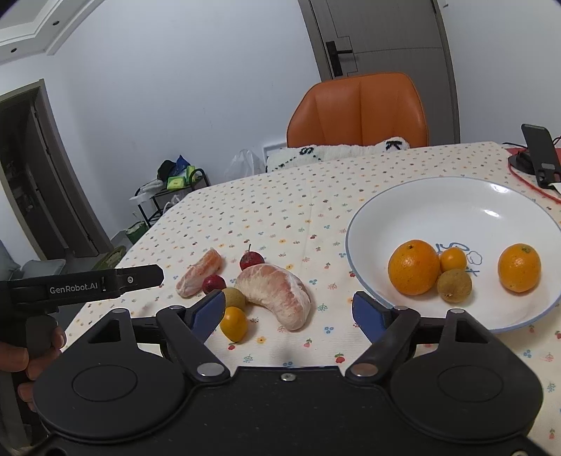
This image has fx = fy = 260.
(1) From this vantage point, how far off is the spot at (353, 194)?
Solution: 36.5 cm.
(2) Point to a green-brown fruit.
Solution: (234, 298)
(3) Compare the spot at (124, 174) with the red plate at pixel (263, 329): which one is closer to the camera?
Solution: Not in view.
(4) nearer the camera? the spot at (321, 12) or the spot at (77, 300)
Solution: The spot at (77, 300).
(5) Where in the image do you see a curved peeled pomelo segment, and how far from the camera (in cm)?
Solution: (277, 293), 21.7 cm
(6) Find a small yellow fruit and give the pixel.
Solution: (234, 323)
